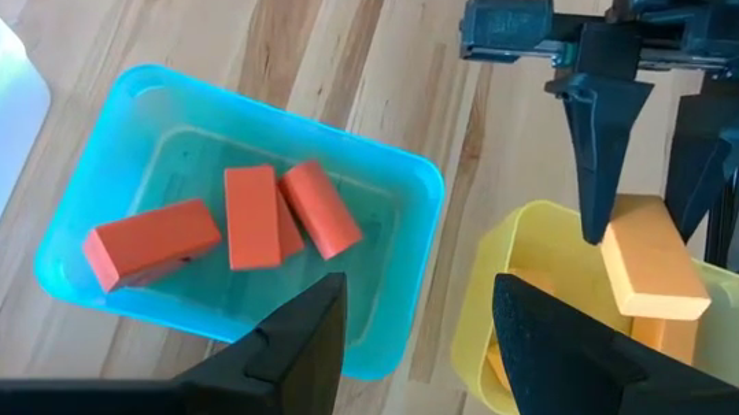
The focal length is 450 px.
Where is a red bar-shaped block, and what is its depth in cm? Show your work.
Pixel: (251, 181)
Opposite edges: (248, 167), (257, 268)
Size in pixels = sqrt((257 - 248)^2 + (268 - 167)^2) = 101 px
Actual size ≈ 6.2 cm
Distance = focal length * actual size / size in pixels = 450 * 6.2 / 101 = 27.6 cm
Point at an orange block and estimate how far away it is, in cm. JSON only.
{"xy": [141, 247], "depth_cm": 23.4}
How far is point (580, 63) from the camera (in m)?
0.168
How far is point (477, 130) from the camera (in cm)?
34.5
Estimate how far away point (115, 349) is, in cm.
26.8
